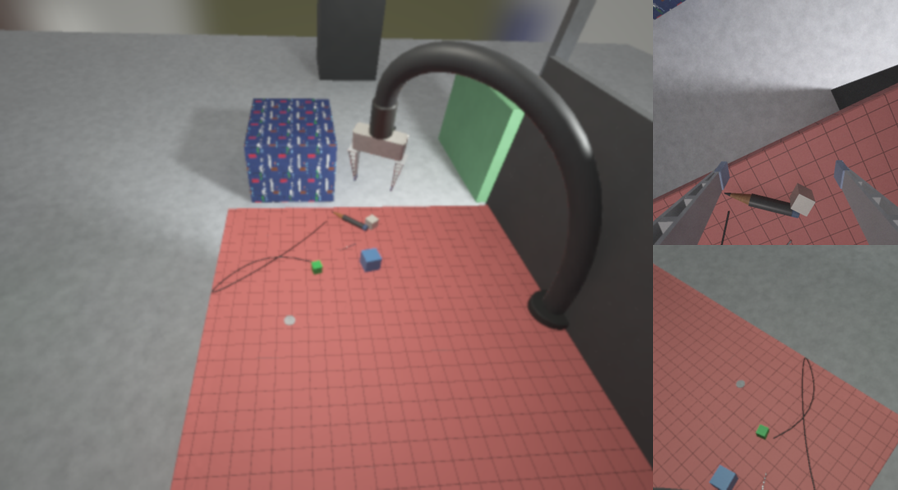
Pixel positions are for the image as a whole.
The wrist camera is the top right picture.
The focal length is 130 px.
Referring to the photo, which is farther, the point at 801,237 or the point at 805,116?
the point at 805,116

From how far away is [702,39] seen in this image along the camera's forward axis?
83.8cm

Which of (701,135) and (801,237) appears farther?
(701,135)

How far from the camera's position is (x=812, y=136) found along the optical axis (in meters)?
0.183

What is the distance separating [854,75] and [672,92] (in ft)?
3.908

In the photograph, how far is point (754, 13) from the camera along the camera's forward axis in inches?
31.33

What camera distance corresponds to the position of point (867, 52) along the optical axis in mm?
773

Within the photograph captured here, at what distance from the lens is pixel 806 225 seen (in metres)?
0.200

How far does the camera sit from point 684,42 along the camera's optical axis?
0.850 m

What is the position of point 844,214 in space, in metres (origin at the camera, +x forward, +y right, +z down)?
(0.194, 0.106, 0.141)

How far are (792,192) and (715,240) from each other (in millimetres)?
154

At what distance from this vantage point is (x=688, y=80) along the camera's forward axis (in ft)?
2.877

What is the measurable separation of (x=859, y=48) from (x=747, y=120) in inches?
32.92

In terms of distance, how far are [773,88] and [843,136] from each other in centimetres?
71.4

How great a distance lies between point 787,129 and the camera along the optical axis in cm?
86.8

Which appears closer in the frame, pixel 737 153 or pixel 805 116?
pixel 805 116

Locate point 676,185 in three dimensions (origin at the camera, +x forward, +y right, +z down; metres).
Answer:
(0.979, -0.729, 0.463)
